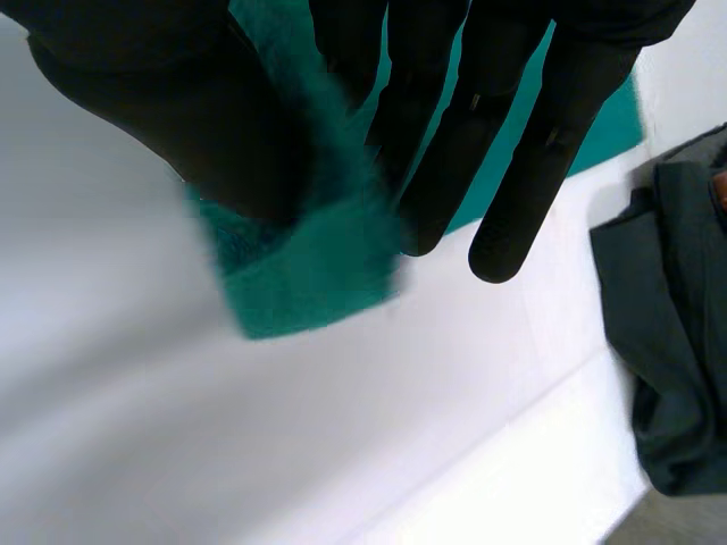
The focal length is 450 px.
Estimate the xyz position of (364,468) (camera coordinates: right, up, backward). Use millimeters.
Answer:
(2, -89, -199)

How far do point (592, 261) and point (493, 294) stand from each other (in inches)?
3.59

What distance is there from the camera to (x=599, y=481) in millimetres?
297

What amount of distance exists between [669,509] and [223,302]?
92.2cm

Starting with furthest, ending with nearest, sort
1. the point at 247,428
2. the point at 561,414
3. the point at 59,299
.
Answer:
1. the point at 561,414
2. the point at 247,428
3. the point at 59,299

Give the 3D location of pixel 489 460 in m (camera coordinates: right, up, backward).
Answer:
(0.070, -0.104, -0.241)

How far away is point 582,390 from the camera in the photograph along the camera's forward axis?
283 mm

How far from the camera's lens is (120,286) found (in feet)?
0.48

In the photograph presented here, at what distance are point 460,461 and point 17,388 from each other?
0.634 feet

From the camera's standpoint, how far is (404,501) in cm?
21.2

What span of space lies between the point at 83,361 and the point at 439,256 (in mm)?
152

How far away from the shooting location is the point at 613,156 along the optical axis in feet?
0.96

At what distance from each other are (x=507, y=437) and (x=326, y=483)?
11.3 centimetres

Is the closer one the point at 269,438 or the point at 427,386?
the point at 269,438

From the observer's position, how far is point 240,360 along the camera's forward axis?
0.553 feet

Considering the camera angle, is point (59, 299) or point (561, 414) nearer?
point (59, 299)

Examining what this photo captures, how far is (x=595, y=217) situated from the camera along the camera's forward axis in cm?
28.4

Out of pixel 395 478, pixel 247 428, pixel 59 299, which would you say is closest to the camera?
pixel 59 299

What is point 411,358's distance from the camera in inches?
8.31

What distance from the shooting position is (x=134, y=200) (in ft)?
0.49

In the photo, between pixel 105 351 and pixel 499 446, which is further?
pixel 499 446

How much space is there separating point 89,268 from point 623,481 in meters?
0.36

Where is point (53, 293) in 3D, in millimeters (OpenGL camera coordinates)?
(-95, -8, -138)
